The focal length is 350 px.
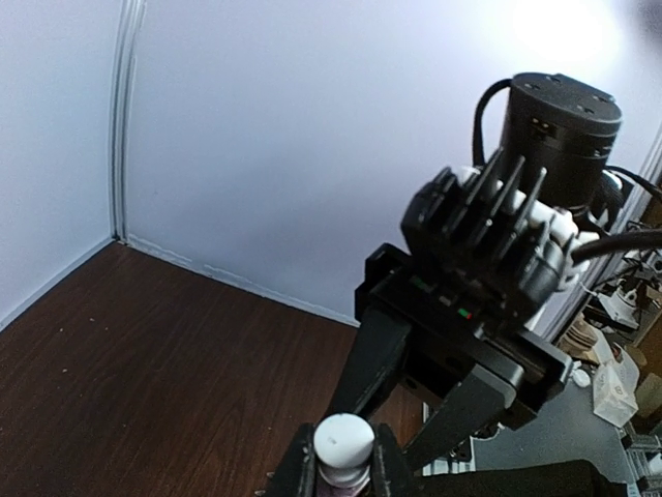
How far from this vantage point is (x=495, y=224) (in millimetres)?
62

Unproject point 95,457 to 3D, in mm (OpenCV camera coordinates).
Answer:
(-301, 243, 308)

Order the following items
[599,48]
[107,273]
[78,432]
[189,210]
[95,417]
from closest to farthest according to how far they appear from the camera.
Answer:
[78,432], [95,417], [599,48], [107,273], [189,210]

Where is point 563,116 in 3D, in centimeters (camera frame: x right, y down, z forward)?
(9.1, -5.8, 11.4)

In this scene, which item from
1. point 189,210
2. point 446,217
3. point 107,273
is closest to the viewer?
point 446,217

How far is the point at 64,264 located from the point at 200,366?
1.260ft

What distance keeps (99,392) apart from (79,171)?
0.427 metres

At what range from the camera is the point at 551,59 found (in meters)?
0.432

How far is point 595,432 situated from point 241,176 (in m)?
0.890

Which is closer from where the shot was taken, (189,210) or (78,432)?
(78,432)

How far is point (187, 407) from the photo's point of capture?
0.421 m

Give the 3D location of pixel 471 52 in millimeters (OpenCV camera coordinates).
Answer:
(206, -326, 457)

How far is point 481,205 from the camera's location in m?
0.063

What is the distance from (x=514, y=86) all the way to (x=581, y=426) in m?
0.732

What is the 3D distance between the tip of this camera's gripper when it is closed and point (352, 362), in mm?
37

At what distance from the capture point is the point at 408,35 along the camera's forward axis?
46.3 cm

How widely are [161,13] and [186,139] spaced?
26.2 centimetres

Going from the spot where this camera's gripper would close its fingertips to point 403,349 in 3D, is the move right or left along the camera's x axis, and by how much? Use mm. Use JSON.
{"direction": "right", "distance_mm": 23}

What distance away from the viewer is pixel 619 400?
1.787 feet

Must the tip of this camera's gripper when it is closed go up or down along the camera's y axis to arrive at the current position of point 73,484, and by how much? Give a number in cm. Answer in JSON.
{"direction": "down", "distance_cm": 21.2}

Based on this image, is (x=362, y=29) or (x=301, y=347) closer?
(x=362, y=29)

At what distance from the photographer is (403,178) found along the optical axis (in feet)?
1.874

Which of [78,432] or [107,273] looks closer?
[78,432]

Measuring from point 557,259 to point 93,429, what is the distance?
50.7 centimetres

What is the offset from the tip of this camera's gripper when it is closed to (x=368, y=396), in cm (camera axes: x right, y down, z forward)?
(0.9, -0.4, 2.6)

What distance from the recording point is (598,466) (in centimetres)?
46.2

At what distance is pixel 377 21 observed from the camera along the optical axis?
46.0 centimetres
